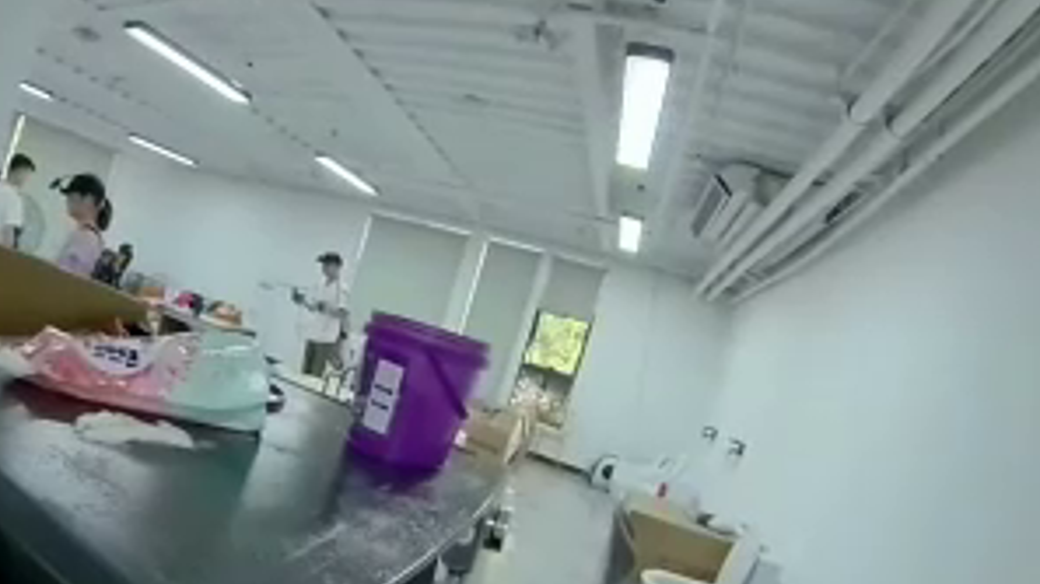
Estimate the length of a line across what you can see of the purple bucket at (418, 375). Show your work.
Real span ≈ 12.7 cm
Edge pixels: (358, 380), (462, 411)
Span in the image = sqrt((462 - 358)^2 + (411 - 380)^2) = 109 px
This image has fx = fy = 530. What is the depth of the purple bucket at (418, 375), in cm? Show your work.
Distance from the camera = focal length * real span / span in the image = 530 * 12.7 / 109 = 61.8 cm
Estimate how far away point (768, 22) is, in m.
1.774
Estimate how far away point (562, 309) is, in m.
4.078
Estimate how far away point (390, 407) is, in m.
0.602
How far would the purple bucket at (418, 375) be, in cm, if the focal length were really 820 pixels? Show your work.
Distance from the camera = focal length * real span / span in the image = 820 * 12.7 / 109 = 95.5 cm
